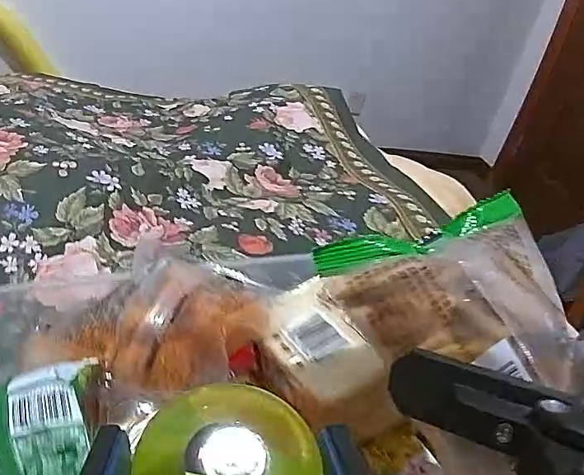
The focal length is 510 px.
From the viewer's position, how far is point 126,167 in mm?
395

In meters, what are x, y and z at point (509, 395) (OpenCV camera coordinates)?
(0.054, 0.036, 0.112)

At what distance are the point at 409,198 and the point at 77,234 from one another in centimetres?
32.2

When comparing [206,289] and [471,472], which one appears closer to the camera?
[471,472]

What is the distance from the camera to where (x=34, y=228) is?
1.044 ft

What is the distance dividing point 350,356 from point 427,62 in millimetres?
1857

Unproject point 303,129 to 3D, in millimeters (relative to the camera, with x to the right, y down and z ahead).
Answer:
(15, -126, 587)

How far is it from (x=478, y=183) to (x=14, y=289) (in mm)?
2300

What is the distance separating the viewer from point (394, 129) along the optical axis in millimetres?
1992

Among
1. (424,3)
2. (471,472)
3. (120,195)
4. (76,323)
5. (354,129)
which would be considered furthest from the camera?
(424,3)

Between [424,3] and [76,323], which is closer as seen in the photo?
[76,323]

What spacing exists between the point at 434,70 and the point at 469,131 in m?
0.456

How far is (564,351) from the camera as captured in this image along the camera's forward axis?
144mm

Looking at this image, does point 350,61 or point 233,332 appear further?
point 350,61

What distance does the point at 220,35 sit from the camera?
55.44 inches

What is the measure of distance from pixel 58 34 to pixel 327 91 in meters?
0.895

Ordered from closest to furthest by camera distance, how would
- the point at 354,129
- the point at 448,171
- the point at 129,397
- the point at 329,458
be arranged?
the point at 329,458
the point at 129,397
the point at 354,129
the point at 448,171

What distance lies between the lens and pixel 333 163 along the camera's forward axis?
558 mm

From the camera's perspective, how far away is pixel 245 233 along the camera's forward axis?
14.80 inches

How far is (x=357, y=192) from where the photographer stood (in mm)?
495

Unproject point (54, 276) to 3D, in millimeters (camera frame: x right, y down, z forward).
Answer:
(-149, 22, 293)

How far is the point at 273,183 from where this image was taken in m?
0.492

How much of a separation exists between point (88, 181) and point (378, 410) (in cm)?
27.5
